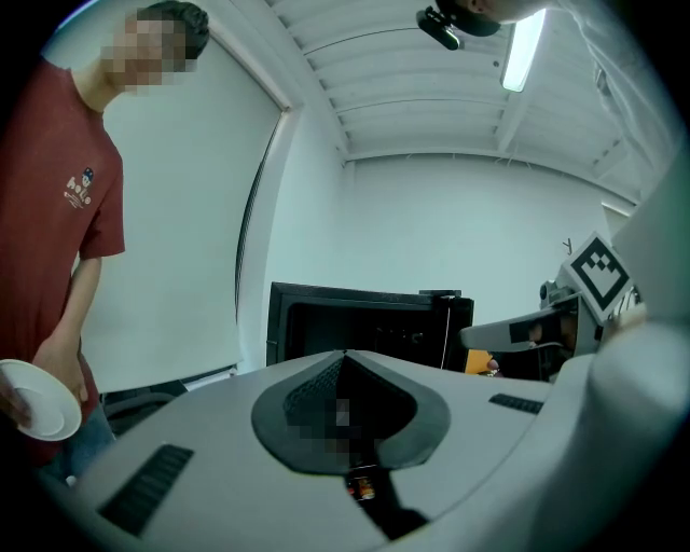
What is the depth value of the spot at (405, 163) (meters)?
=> 1.715 meters
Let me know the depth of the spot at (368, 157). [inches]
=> 73.8 inches
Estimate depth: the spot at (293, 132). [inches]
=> 38.4 inches
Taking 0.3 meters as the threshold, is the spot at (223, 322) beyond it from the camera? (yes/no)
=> yes
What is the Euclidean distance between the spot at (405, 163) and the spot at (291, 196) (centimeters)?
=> 155.5 centimeters
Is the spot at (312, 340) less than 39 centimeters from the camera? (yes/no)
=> no
